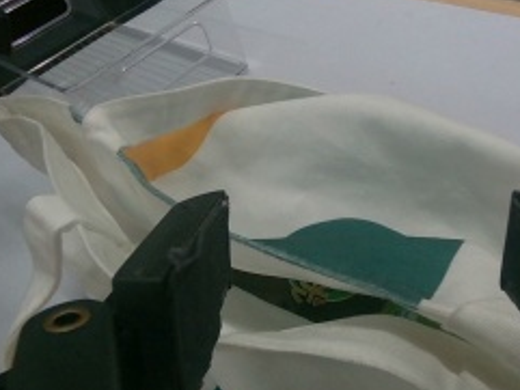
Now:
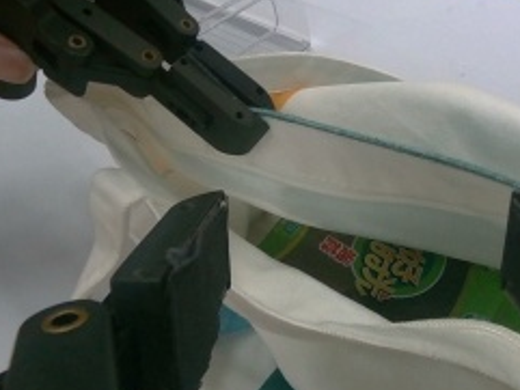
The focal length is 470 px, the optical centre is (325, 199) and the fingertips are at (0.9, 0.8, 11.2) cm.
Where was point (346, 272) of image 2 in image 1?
[282, 282]
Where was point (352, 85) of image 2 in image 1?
[274, 103]
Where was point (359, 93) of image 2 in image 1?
[279, 111]
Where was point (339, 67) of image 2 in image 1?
[271, 87]
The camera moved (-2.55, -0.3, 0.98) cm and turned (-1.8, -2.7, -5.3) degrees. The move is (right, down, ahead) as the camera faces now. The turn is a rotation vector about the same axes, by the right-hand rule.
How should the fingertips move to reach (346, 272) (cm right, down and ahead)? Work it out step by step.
Match in image 1: (282, 282)
Lens distortion: small
Without the rotation = (282, 282) rotated by (1.8, 2.7, 5.3) degrees = (298, 263)
Parallax in x = 298 - 346 = -48 px
Pixels from centre = 298 - 325 = -27 px
Depth = (focal length × move right - pixels from centre × move ahead) / parallax = (470 × (-2.55) - (-27) × 0.98) / (-48) = (-1198.5 - (-26.46)) / (-48) = -1172.04 / (-48) = 24.4 cm
Right of the camera = (x - centre x) × depth / focal length = (346 - 325) × 24.4 / 470 = 1.1 cm
Down from the camera = (y - centre y) × depth / focal length = (272 - 199) × 24.4 / 470 = 3.8 cm
Offset = (right, down, depth) - fingertips = (1.1, 3.8, 24.4) - (0.9, 0.8, 11.2) = (0.2, 3.0, 13.2) cm
Would closing now pinch that exact spot? no
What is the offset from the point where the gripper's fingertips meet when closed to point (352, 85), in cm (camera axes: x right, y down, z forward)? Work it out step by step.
Match in image 1: (274, 103)
Lens distortion: small
Without the rotation = (274, 103) rotated by (1.8, 2.7, 5.3) degrees = (306, 85)
Parallax in x = 306 - 352 = -46 px
Pixels from centre = 306 - 325 = -19 px
Depth = (focal length × move right - pixels from centre × move ahead) / parallax = (470 × (-2.55) - (-19) × 0.98) / (-46) = (-1198.5 - (-18.62)) / (-46) = -1179.88 / (-46) = 25.6 cm
Right of the camera = (x - centre x) × depth / focal length = (352 - 325) × 25.6 / 470 = 1.5 cm
Down from the camera = (y - centre y) × depth / focal length = (85 - 199) × 25.6 / 470 = -6.2 cm
Offset = (right, down, depth) - fingertips = (1.5, -6.2, 25.6) - (0.9, 0.8, 11.2) = (0.6, -7.0, 14.4) cm
Would closing now pinch that exact spot? no
